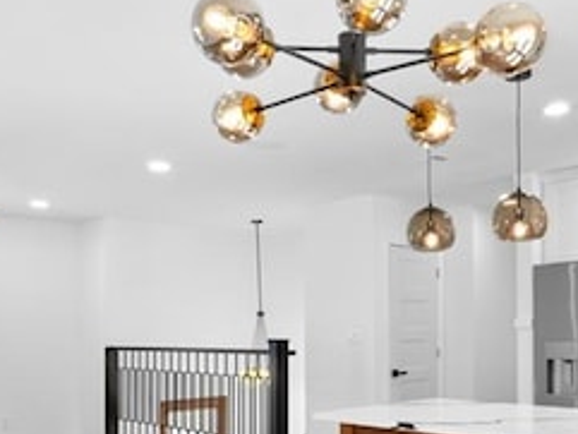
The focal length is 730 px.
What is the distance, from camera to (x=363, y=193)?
6648mm

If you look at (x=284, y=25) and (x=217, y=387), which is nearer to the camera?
(x=284, y=25)

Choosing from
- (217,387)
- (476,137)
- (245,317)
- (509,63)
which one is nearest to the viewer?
(509,63)

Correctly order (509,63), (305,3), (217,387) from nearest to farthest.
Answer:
(509,63), (305,3), (217,387)

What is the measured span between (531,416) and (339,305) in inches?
141

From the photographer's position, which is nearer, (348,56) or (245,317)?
(348,56)

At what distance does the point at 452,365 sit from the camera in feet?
22.7

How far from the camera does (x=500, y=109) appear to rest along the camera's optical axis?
4223mm

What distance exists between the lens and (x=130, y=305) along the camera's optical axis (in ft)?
26.3

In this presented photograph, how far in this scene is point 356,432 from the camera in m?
3.48

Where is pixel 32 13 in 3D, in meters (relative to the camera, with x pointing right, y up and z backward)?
(-1.01, 0.78, -3.10)

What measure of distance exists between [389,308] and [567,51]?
3417 mm

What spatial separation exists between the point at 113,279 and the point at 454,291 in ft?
11.7

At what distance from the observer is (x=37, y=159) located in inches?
216

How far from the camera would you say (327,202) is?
7.07m

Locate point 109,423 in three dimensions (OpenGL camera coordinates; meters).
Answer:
(-1.90, -2.19, -7.57)

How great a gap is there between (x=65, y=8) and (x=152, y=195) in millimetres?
3796

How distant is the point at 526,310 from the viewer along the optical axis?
562 cm

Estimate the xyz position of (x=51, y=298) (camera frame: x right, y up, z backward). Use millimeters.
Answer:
(-2587, -921, -8058)

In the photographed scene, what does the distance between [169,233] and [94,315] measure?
1.26 metres

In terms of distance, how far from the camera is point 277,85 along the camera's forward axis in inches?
152

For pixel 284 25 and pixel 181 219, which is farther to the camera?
pixel 181 219

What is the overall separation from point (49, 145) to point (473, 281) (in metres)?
4.13
